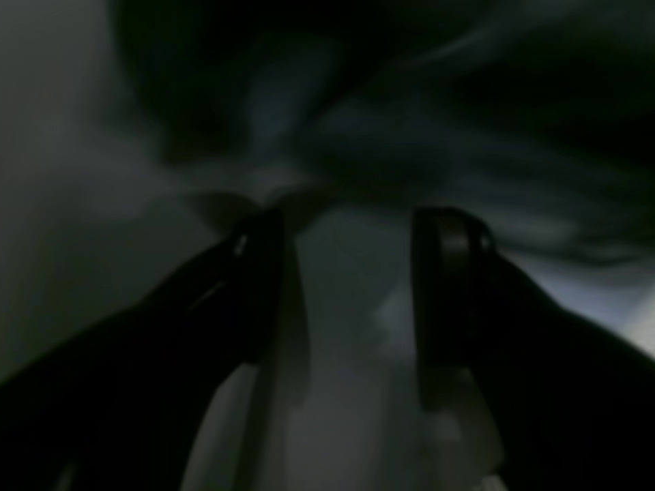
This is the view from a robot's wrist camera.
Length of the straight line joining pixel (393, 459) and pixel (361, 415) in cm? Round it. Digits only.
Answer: 2
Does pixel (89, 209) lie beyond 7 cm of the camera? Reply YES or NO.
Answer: YES
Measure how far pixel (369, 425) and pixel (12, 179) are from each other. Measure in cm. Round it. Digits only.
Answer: 13
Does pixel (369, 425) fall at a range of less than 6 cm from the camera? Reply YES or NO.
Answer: NO
